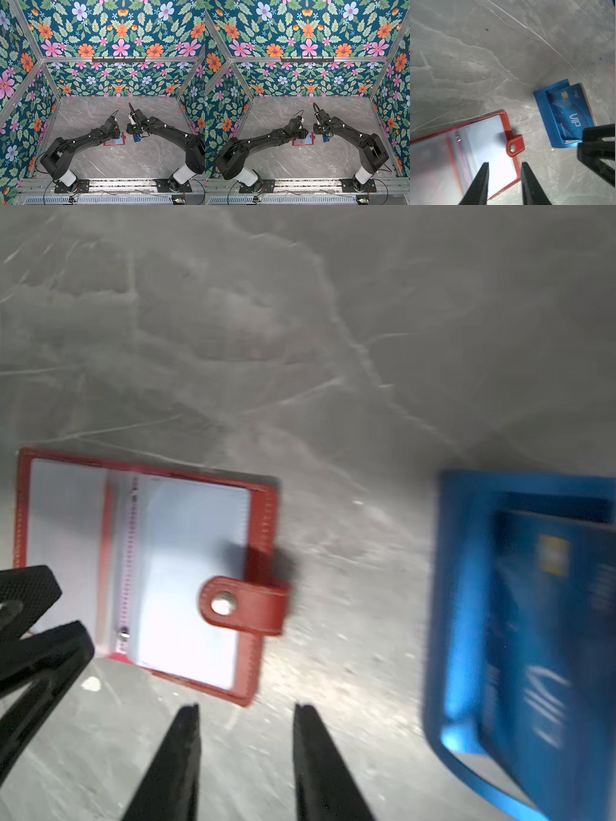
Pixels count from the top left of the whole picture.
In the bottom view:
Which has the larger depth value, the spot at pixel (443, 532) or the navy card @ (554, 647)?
the spot at pixel (443, 532)

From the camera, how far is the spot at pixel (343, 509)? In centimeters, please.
around 18.5 centimeters

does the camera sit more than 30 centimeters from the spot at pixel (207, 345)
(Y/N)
N

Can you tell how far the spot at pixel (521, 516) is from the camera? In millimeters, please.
around 153 millimeters

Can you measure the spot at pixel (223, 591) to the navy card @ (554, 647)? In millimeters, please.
around 117 millimeters

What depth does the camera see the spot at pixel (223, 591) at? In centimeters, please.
around 17.4 centimeters

